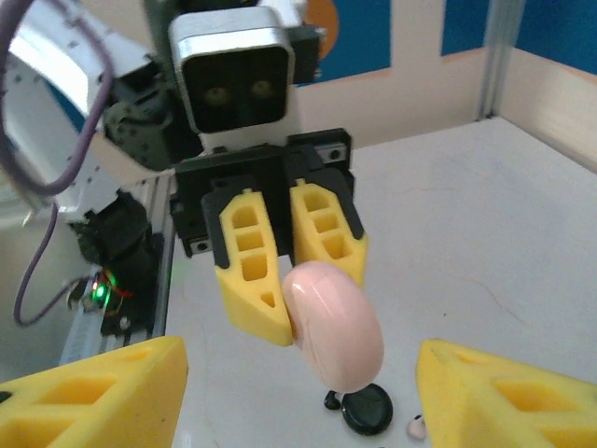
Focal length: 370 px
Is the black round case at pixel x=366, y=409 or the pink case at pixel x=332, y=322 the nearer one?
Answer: The pink case
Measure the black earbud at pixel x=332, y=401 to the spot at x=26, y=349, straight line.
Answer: 0.415 m
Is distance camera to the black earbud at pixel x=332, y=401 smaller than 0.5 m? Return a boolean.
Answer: True
